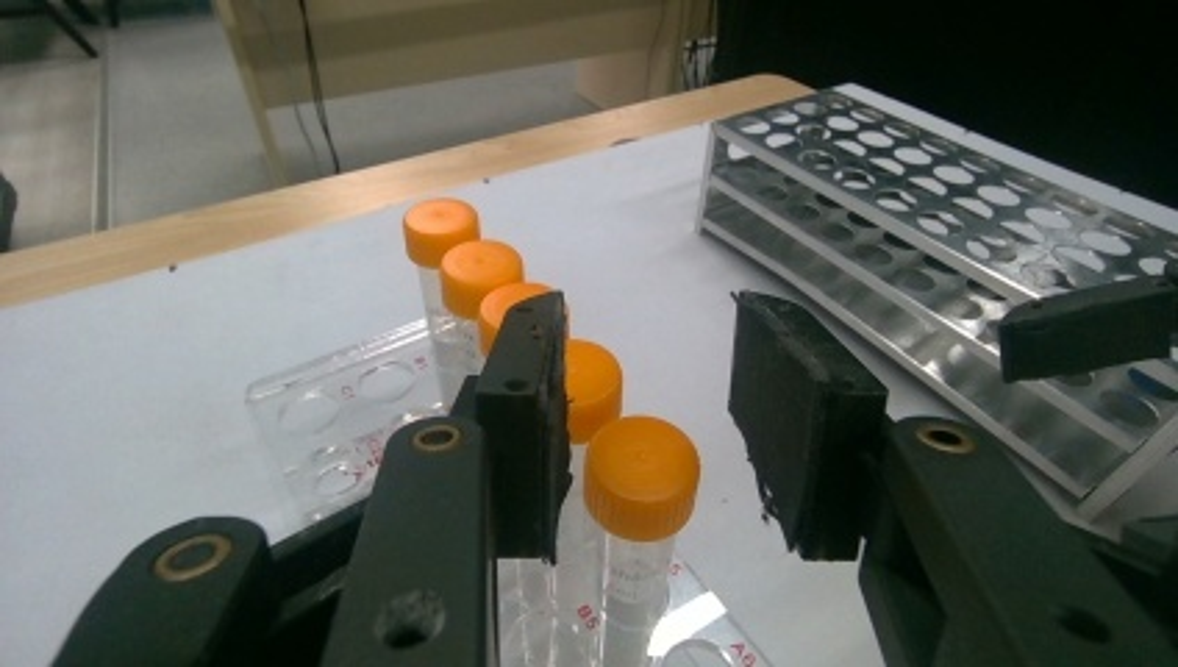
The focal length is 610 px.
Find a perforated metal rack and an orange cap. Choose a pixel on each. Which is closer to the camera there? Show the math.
Perforated metal rack: pixel (918, 234), depth ≈ 25.7 cm
Orange cap: pixel (640, 457), depth ≈ 10.8 cm
Depths: 10.8 < 25.7
Closer to the camera: orange cap
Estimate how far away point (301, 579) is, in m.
0.07
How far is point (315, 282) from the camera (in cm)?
33.6
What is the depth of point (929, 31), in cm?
103.7
